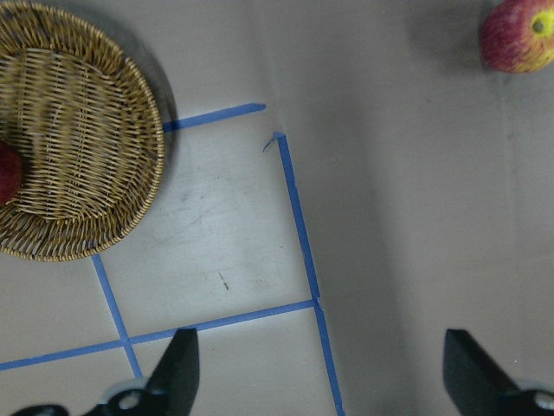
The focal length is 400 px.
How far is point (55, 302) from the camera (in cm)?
46.6
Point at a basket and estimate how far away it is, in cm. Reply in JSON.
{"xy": [80, 114], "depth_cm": 40.7}
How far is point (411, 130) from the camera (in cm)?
42.9
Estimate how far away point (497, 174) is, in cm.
44.4
